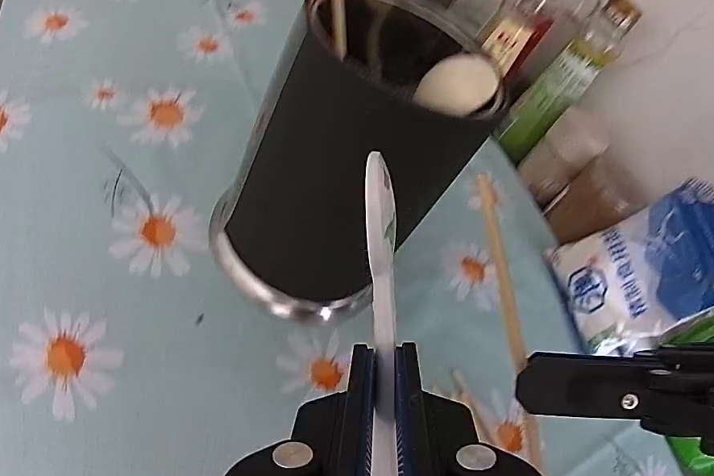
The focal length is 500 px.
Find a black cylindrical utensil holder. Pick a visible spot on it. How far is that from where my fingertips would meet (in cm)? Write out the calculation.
Where the fingertips would meet: pixel (387, 365), depth ≈ 13.1 cm
Black cylindrical utensil holder: pixel (288, 236), depth ≈ 25.2 cm
Forward = object depth − fingertip depth = 25.2 − 13.1 = 12.1 cm
Right of the fingertips ≈ -5.1 cm
Down from the fingertips ≈ -3.4 cm
Distance = √(forward² + right² + down²) = √(12.1² + (-5.1)² + (-3.4)²) = 13.6 cm
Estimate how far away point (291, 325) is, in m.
0.289
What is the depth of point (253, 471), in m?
0.074
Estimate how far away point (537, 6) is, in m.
0.412
